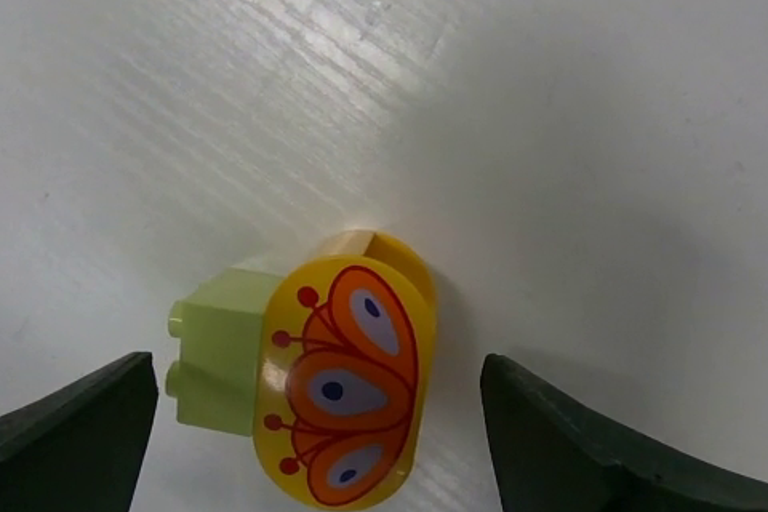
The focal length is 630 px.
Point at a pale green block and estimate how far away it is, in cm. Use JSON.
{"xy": [218, 324], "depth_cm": 14.2}
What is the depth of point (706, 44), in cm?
14.1
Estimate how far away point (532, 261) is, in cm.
16.0
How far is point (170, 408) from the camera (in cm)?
18.6
